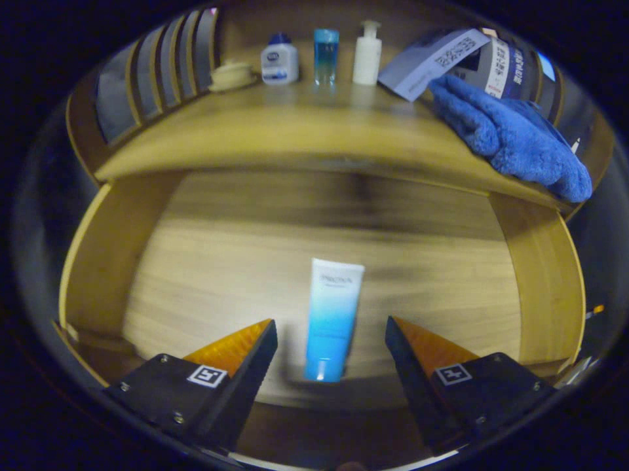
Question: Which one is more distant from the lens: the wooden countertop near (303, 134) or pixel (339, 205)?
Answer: pixel (339, 205)

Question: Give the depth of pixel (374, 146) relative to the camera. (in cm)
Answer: 13.6

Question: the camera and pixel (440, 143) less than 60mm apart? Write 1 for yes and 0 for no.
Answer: 0

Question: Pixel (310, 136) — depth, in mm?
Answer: 143

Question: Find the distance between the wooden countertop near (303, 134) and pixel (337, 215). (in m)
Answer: 0.122

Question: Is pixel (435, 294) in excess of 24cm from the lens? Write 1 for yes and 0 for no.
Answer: 0

